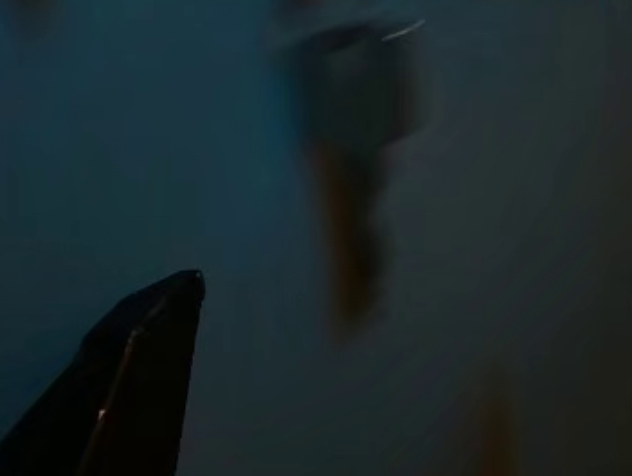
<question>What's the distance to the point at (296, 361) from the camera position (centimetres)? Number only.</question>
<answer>14.0</answer>
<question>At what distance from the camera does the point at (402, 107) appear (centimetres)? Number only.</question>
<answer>14.2</answer>
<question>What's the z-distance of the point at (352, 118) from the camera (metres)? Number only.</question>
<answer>0.137</answer>
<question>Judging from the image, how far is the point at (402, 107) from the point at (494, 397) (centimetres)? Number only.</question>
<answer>7.3</answer>
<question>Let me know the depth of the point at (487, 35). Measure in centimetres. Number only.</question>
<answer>15.0</answer>
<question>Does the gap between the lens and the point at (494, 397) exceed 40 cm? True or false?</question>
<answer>False.</answer>
